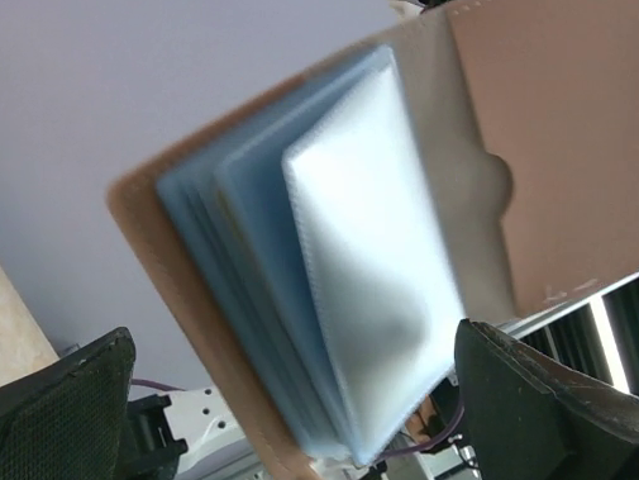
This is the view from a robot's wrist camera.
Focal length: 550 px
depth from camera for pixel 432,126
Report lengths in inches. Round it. 6
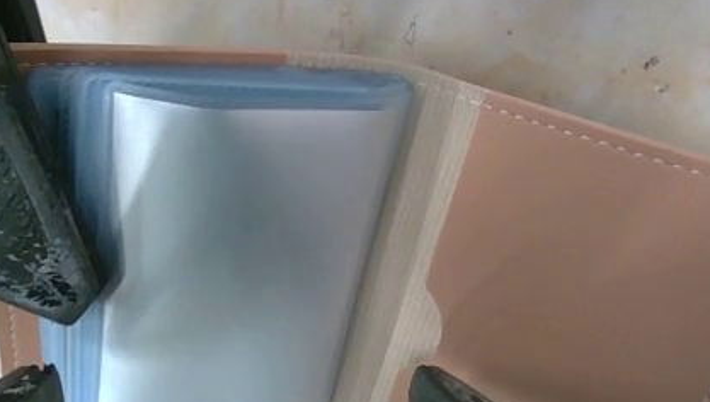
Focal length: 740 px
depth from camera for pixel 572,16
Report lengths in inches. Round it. 7
